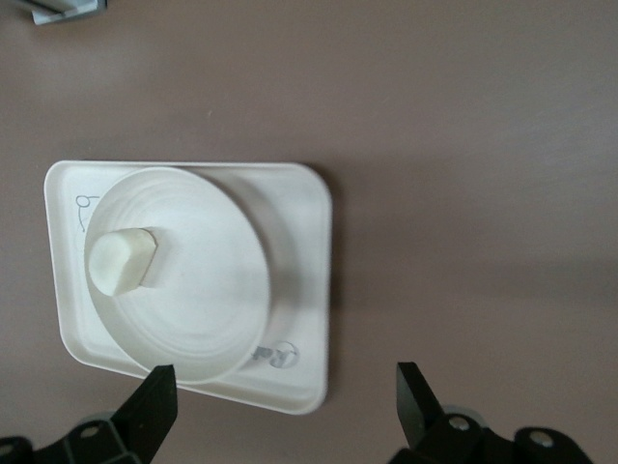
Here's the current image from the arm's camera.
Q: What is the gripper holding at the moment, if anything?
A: The gripper isn't holding anything.
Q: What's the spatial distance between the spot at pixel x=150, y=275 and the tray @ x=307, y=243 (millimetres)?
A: 171 millimeters.
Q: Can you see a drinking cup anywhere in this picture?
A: No, there's no cup.
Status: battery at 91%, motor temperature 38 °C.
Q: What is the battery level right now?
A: The battery is at 91%.
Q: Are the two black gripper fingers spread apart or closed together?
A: The two black fingers are spread apart.
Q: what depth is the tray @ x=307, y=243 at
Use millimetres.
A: 308 millimeters.
